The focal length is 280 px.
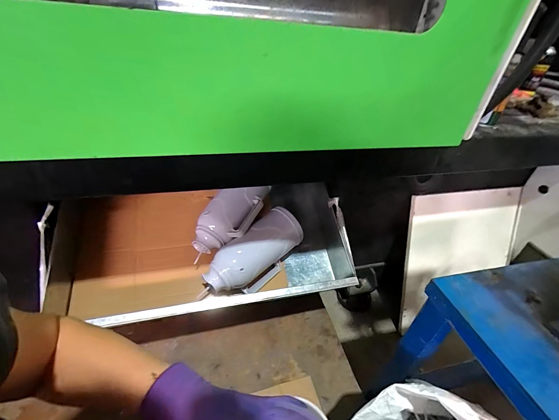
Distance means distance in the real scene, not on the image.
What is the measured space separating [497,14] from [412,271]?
845mm

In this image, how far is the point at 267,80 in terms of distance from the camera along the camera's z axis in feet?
1.408

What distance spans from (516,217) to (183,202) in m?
1.383

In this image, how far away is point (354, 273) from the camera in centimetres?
89.6

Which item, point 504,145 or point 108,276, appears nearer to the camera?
point 504,145

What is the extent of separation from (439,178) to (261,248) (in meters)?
0.614

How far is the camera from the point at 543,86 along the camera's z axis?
1177mm

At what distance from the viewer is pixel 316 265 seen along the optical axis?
105.0 centimetres

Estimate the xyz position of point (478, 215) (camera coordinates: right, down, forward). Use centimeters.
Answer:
(81.5, 2.1, 112.9)

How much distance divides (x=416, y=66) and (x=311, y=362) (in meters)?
0.871

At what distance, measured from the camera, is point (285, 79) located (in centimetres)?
44.2

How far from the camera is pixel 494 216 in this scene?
1148 millimetres

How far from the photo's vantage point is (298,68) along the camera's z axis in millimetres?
430

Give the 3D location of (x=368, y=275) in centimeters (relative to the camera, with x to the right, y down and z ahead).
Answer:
(40.9, 30.1, 126.5)

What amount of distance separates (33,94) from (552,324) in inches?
35.34

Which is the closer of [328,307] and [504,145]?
[504,145]

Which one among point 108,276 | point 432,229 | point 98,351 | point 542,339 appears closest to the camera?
point 98,351

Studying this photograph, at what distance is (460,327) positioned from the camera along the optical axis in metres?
0.497

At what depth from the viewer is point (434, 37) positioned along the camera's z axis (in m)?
0.493

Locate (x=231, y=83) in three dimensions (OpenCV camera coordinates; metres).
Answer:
(-0.069, -0.183, 0.399)

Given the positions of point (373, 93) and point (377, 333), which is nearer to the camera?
point (373, 93)

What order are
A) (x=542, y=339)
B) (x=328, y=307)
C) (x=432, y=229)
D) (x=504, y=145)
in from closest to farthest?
(x=542, y=339), (x=504, y=145), (x=432, y=229), (x=328, y=307)

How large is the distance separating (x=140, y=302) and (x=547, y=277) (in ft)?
3.516
